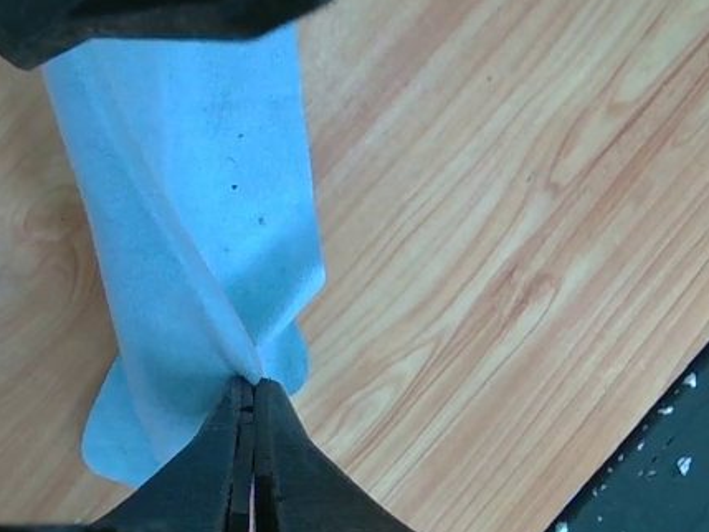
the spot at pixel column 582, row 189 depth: 0.192 m.
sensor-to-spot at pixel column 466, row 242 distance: 0.184 m.
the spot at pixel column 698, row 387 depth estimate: 0.221 m.
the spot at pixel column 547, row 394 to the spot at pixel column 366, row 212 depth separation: 0.032 m.
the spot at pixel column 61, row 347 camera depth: 0.155 m.
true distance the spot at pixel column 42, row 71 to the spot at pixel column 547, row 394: 0.153 m.
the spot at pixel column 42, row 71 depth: 0.141 m.
